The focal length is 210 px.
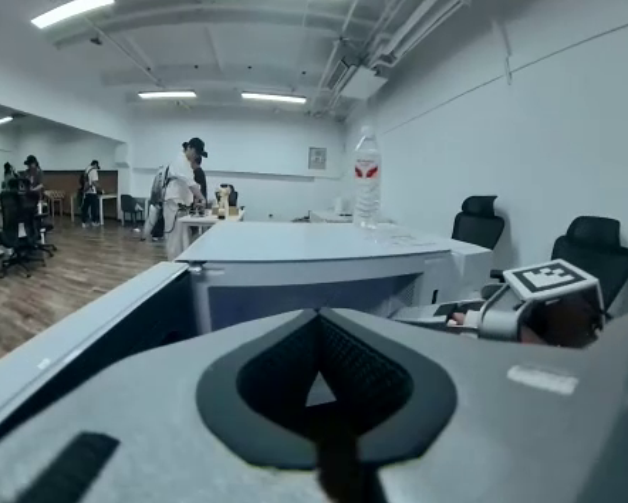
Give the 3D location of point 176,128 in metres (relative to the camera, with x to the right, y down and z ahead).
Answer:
(-3.377, -2.861, 4.086)

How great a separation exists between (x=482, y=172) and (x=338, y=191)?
4107 mm

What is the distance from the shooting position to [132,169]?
13.617 ft

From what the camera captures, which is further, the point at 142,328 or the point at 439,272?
the point at 439,272

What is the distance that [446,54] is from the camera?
1.53 metres

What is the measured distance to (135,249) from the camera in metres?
2.92

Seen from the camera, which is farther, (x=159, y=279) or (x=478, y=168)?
(x=478, y=168)

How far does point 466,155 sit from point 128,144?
678.3cm

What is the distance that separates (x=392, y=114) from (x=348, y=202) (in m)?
1.59

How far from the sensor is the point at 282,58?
2810 mm

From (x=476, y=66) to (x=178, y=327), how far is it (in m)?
2.66

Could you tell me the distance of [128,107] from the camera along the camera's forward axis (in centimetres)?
352.8

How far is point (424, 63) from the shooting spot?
190.8 cm

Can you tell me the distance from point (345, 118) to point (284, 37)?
9.556 feet

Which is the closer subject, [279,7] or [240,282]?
[240,282]

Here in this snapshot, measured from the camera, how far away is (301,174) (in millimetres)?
5104

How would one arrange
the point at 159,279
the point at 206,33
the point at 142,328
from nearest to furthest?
the point at 142,328, the point at 159,279, the point at 206,33

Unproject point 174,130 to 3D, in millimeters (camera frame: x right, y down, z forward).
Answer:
(-3451, -2826, 4081)

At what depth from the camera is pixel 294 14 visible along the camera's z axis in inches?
69.92

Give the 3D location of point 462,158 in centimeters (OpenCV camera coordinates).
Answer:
(148.7, -85.7, 174.6)

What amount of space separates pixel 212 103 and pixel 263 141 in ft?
5.11

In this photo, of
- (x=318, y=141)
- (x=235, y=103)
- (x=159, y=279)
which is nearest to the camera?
(x=159, y=279)

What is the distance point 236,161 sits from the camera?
4665mm
